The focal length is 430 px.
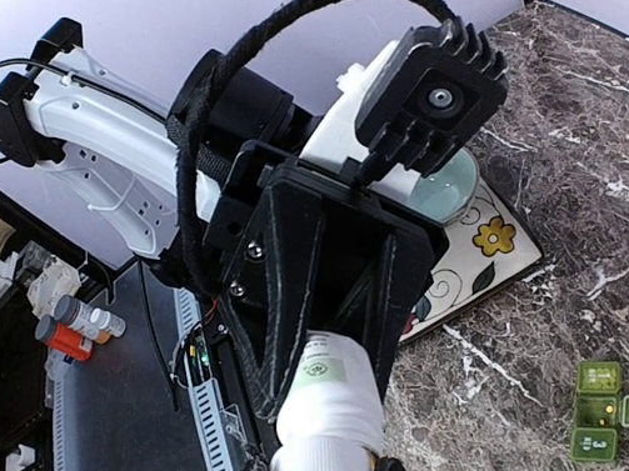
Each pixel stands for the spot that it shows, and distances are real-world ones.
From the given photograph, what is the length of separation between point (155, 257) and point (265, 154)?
37.2 cm

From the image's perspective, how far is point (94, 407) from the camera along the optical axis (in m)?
0.625

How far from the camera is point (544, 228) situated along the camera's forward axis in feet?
1.390

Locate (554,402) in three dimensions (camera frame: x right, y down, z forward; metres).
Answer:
(0.218, 0.149, 0.326)

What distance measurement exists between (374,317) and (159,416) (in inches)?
20.60

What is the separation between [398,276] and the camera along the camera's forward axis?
150mm

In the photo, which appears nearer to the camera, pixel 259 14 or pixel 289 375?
pixel 289 375

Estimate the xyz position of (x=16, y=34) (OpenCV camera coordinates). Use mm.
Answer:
(-433, -301, 477)

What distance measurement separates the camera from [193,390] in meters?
0.540

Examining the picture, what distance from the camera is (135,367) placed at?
62.5 cm

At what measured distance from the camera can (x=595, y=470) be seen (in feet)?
0.893

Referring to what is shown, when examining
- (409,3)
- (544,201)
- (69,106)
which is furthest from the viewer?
(409,3)

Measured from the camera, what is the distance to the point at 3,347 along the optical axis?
113.02 inches

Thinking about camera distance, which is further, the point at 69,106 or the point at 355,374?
the point at 69,106

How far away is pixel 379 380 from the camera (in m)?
0.126

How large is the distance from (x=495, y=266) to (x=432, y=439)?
0.612 feet

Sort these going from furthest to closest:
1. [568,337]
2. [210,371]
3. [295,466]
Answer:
[210,371], [568,337], [295,466]

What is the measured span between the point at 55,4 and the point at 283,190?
1.906 ft

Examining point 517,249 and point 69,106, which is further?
point 517,249

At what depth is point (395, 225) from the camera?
165 millimetres

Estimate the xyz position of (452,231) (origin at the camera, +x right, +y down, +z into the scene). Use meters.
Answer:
(0.157, -0.005, 0.472)

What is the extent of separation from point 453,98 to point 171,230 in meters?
0.437

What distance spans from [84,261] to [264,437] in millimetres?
520
